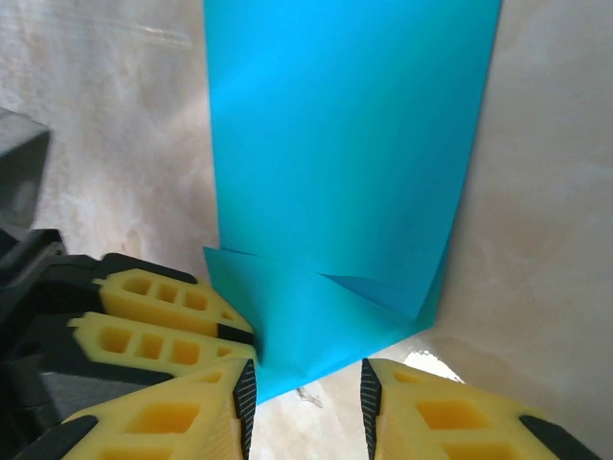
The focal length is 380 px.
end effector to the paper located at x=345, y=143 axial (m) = 0.036
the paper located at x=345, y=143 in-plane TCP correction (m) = 0.010 to the right, 0.050 up
